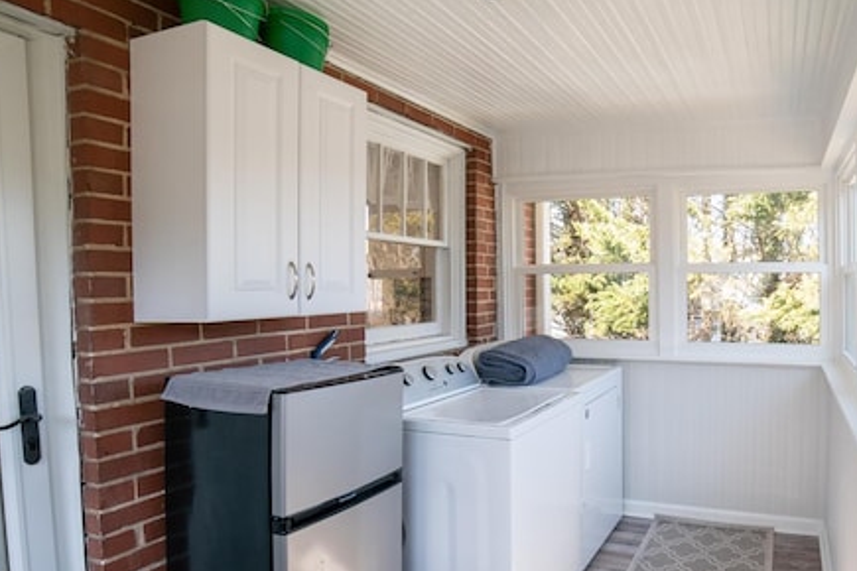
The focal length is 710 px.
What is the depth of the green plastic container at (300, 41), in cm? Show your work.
Edges: (264, 21), (329, 48)
Real size ≈ 22.3 cm
Apparent size = √((329 - 264)² + (48 - 21)²) = 70 px
Depth = focal length · real size / apparent size = 710 · 22.3 / 70 = 226.2 cm
